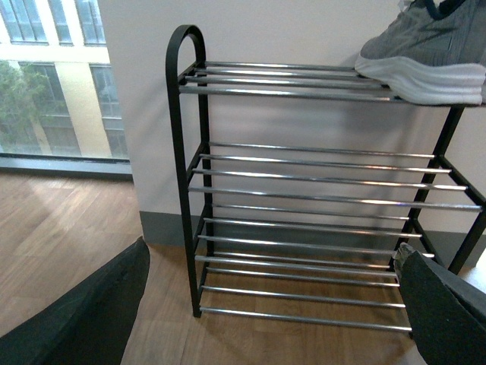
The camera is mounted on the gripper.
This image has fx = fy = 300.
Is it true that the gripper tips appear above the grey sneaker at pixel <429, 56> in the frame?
no
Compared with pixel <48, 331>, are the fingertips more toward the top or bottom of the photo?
top
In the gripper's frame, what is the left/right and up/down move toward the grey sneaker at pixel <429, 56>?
18.4 centimetres to the right, 3.1 centimetres up
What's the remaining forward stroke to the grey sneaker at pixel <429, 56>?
25.7 centimetres
